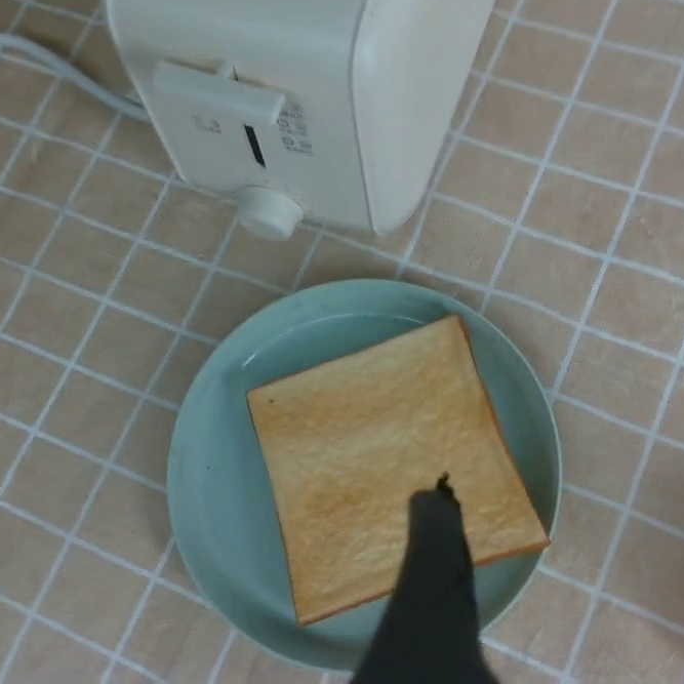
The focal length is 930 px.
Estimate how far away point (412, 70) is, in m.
0.376
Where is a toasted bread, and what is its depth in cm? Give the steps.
Pixel: (374, 424)
Opposite edges: (276, 503), (500, 431)
Size in pixels = sqrt((500 - 276)^2 + (503 - 431)^2) = 235 px
Physical size: about 10.6 cm
Depth = focal length * physical size / size in pixels = 930 * 10.6 / 235 = 41.9 cm
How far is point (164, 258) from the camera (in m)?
0.506
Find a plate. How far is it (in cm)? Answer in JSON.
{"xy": [333, 318], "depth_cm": 47.0}
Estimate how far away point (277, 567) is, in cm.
43.6
